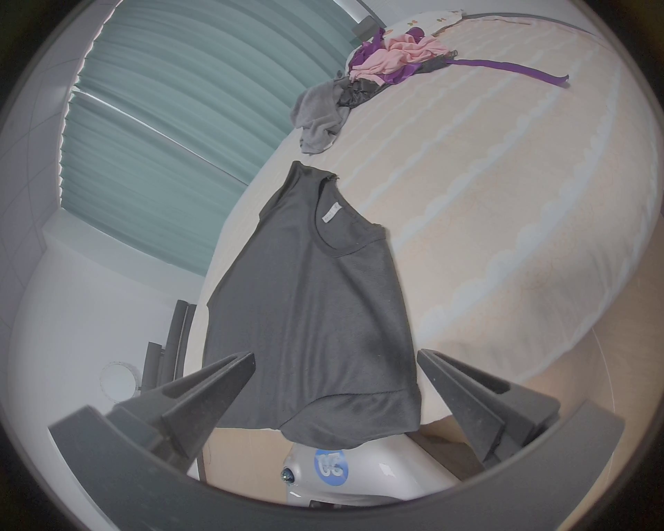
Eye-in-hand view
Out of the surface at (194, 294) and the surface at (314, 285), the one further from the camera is the surface at (194, 294).
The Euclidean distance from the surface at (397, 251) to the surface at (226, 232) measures forty-seven inches.
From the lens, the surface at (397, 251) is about six inches away.
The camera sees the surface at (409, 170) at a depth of seven inches.
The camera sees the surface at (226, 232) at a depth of forty-two inches.
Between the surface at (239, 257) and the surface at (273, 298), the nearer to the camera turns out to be the surface at (273, 298).
